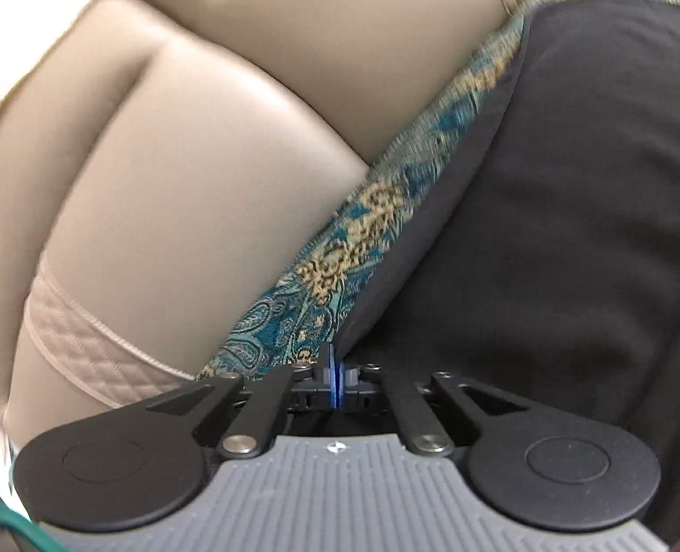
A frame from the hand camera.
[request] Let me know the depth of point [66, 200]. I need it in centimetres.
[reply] about 24.8cm
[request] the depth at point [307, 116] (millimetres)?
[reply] about 289mm
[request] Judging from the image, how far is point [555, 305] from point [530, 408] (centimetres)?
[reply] about 8.2cm
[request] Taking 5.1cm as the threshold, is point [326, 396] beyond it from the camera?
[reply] yes
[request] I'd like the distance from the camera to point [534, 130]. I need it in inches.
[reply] about 6.7in
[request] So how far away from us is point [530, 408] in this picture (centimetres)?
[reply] about 6.3cm
